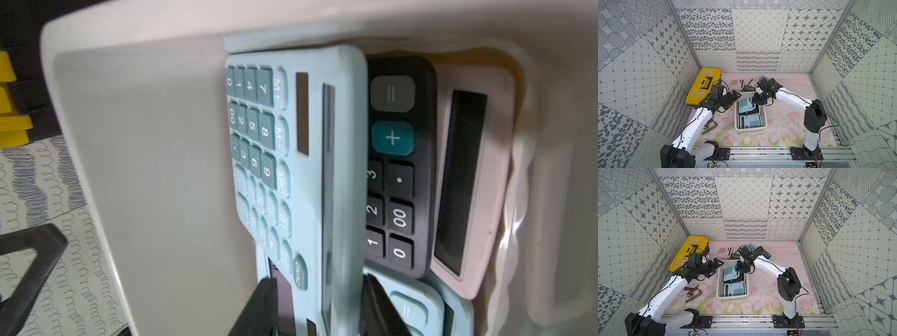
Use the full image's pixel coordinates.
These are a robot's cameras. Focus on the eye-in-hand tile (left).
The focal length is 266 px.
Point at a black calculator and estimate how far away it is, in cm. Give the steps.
Location: (398, 170)
Edge pixels: (399, 272), (402, 56)
Span in pixels = sqrt((402 - 399)**2 + (272 - 56)**2) = 216 px
Physical span ~ 11.8 cm
Depth = focal length * physical span / span in pixels = 266 * 11.8 / 216 = 14.5 cm
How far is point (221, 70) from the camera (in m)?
0.19
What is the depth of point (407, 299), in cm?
16.6
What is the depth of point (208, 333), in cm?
21.6
